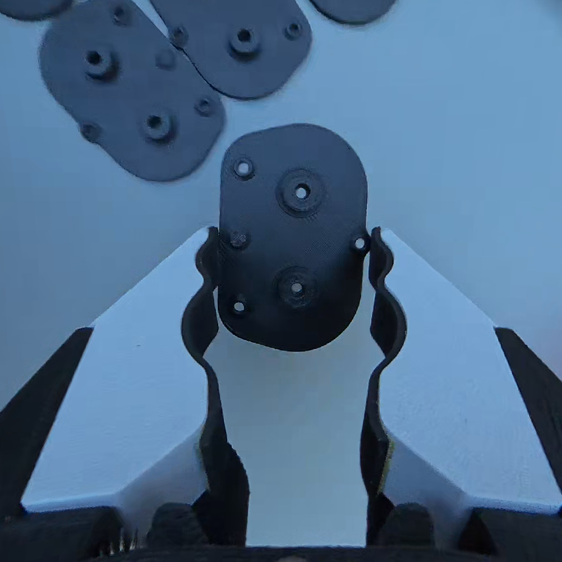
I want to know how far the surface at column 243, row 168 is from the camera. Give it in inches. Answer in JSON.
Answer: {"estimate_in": 5.5}
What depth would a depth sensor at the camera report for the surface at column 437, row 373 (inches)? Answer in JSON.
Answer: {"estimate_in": 3.2}
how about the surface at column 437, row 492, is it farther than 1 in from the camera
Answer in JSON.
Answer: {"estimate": true}
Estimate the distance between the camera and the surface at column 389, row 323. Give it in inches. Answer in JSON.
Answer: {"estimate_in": 3.9}
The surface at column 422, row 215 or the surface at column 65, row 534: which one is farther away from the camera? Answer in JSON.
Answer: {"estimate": "surface at column 422, row 215"}
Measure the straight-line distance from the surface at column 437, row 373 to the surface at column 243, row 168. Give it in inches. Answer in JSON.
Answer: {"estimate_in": 3.4}
